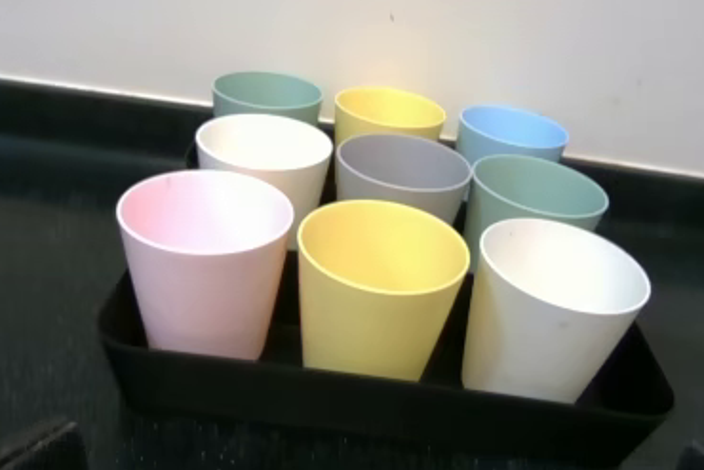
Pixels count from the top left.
the pink cup located at (204, 219) distance from the yellow cup located at (383, 254): 9 cm
the yellow cup located at (383, 254) physical width: 7 cm
the tray located at (269, 391) → the white cup located at (560, 284) length: 16 cm
